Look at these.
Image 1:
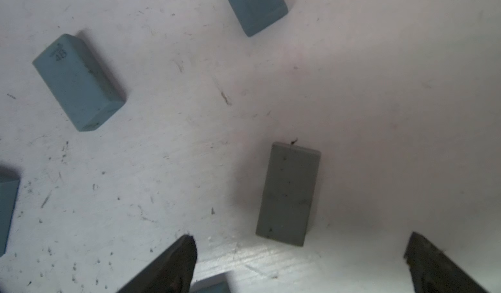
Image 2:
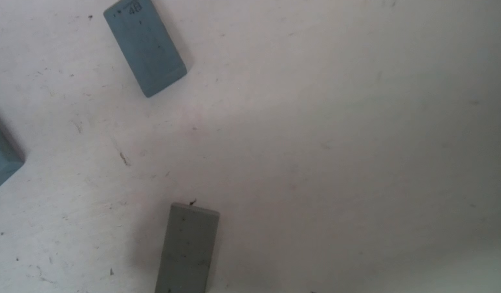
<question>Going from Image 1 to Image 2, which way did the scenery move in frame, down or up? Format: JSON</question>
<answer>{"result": "down"}</answer>
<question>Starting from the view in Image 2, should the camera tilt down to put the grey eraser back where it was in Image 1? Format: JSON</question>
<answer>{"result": "yes"}</answer>
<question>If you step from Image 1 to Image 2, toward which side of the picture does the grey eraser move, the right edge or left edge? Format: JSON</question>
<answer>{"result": "left edge"}</answer>
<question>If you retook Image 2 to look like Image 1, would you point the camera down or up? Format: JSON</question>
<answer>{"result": "down"}</answer>
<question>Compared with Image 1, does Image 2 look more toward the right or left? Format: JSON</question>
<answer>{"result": "right"}</answer>
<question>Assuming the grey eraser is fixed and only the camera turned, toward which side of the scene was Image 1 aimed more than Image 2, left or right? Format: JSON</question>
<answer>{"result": "left"}</answer>
